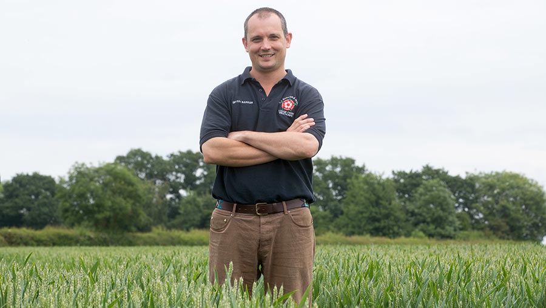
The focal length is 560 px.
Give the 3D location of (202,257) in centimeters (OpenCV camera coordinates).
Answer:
(-151, 222, 1199)

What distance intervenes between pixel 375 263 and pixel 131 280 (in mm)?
4382

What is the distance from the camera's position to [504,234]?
69.9m

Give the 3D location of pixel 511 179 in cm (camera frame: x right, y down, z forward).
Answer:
(3385, 361, 7888)

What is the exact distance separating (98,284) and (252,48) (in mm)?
2390

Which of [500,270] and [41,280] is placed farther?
[500,270]

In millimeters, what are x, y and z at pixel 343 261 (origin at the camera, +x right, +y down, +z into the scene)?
(1149, 1746, 9047)

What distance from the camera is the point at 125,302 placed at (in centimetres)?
365

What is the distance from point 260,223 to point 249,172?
0.44 meters

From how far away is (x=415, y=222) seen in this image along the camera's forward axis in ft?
228

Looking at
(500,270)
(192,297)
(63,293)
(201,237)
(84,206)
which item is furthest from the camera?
(84,206)

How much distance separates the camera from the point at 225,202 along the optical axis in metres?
4.69

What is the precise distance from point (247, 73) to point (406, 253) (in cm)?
1011

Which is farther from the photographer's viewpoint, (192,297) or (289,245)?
(289,245)

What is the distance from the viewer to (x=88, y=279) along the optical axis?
5.04 m

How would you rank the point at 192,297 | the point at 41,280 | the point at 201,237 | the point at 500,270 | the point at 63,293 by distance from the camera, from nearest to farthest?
the point at 192,297
the point at 63,293
the point at 41,280
the point at 500,270
the point at 201,237

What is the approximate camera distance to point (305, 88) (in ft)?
16.3

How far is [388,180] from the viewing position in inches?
2586

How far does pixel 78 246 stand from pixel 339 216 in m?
38.7

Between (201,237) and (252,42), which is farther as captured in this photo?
(201,237)

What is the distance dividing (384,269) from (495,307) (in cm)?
205

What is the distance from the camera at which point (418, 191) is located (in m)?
70.8

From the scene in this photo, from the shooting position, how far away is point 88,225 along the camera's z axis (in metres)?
62.4
